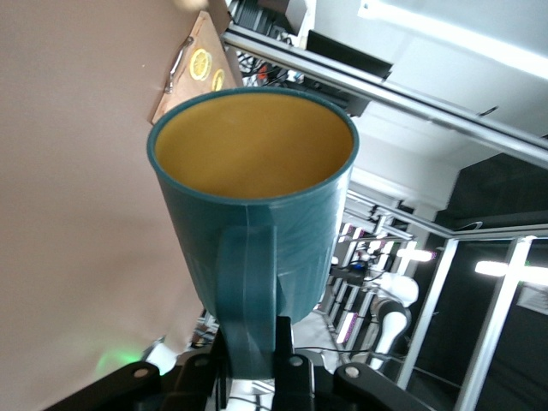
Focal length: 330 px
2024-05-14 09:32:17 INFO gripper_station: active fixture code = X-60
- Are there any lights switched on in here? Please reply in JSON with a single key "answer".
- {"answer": "yes"}
- Which is nearer in depth, the handle at (247, 309) or the spot at pixel (75, 67)?
- the handle at (247, 309)
- is the spot at pixel (112, 287) behind the spot at pixel (241, 80) depth-wise
Write 1 for yes and 0 for no.
- 0
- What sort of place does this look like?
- It looks like an indoor robotics lab or workshop with metal framing.
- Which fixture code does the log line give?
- The fixture code in the log line is X-60.
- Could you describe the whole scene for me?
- A teal mug with a yellow inside is right in front of the camera, with its handle by the black gripper. On the plain beige surface beyond it there is a wooden board with lemon slice shapes on it. Metal framing, a white robot arm and bright lights fill the background.
